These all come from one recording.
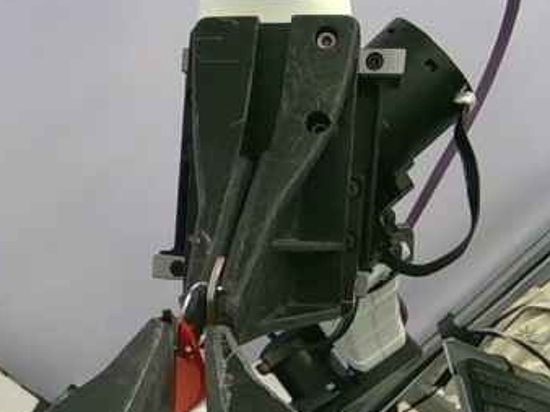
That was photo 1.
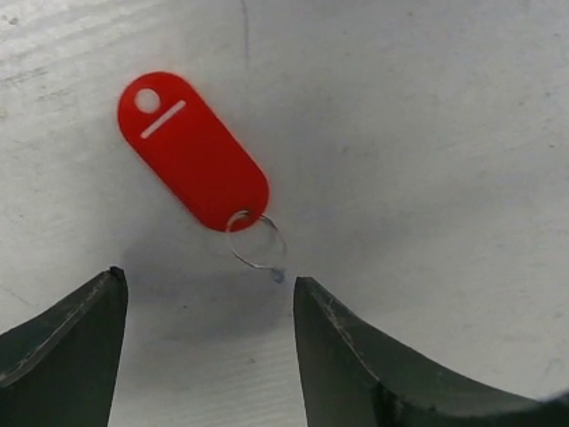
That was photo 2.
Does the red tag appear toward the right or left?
Left.
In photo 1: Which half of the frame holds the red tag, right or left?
Left.
